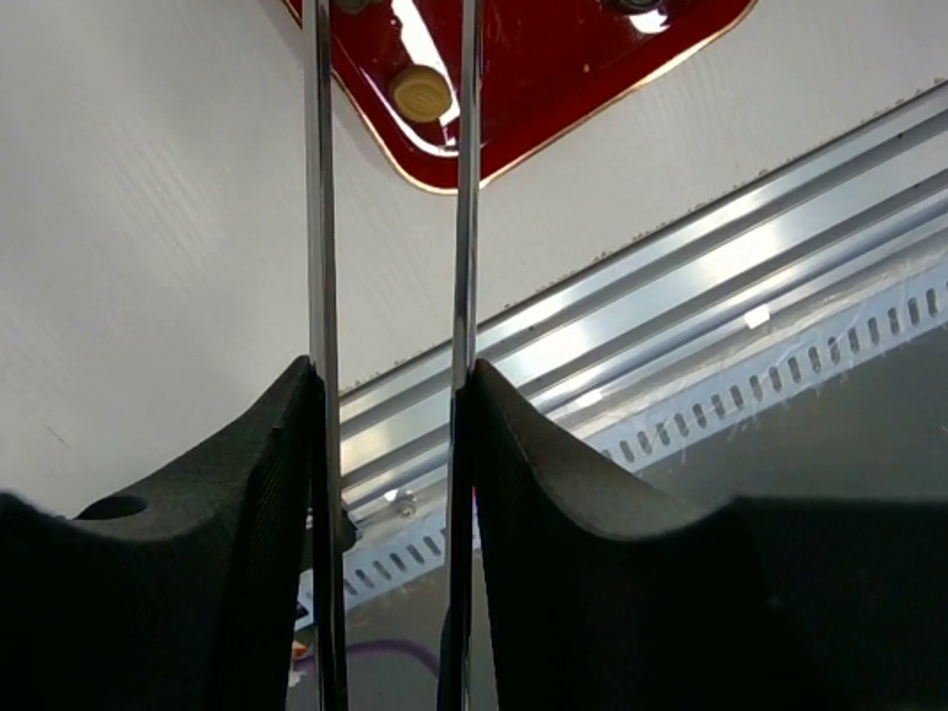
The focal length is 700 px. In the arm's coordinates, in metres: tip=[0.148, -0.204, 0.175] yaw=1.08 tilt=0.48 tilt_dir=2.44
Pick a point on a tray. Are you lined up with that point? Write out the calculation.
Tray: pixel (565, 55)
Going straight down, the gripper lands at: (353, 181)
Gap right in the picture ≈ 0.088 m
Gap up in the picture ≈ 0.052 m
Picture right, in the arm's axes = (cos(yaw), sin(yaw)) = (cos(1.08), sin(1.08)) = (0.471, 0.882)
Picture up, in the arm's axes = (-sin(yaw), cos(yaw)) = (-0.882, 0.471)
Move = gap right * picture right + gap up * picture up = 0.088 * (0.471, 0.882) + 0.052 * (-0.882, 0.471) = (-0.004, 0.102) m
New position = tip + move = (0.148, -0.204) + (-0.004, 0.102) = (0.144, -0.102) m
Distance to move = sqrt((-0.004)^2 + 0.102^2) = 0.102 m
Lined up (within 0.02 m)? 0.102 >= 0.02, so no
